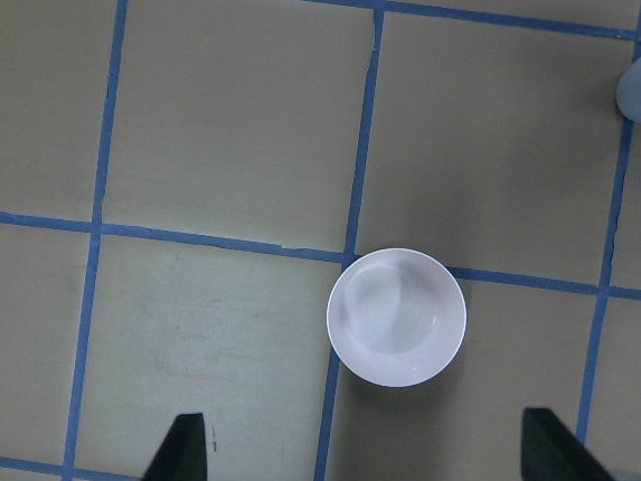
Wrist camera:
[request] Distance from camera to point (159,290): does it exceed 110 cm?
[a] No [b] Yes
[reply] a
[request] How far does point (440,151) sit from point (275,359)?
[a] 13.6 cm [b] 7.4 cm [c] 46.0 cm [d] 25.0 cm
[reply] d
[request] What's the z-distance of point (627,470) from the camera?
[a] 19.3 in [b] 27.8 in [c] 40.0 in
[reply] a
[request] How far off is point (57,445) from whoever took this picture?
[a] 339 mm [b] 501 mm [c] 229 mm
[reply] b
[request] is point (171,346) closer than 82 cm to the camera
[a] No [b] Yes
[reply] b
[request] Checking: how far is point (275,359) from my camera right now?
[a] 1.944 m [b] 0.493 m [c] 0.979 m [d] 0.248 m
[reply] b
